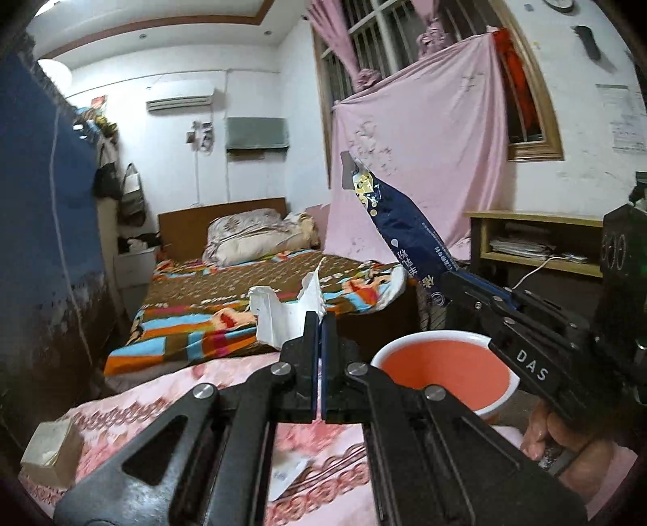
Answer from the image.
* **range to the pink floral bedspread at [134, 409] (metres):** 0.2
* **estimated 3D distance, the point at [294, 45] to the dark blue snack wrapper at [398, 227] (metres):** 3.1
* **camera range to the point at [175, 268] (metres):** 1.9
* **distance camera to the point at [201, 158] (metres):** 2.3
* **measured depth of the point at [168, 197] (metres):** 2.2
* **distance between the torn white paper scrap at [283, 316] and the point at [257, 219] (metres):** 2.1
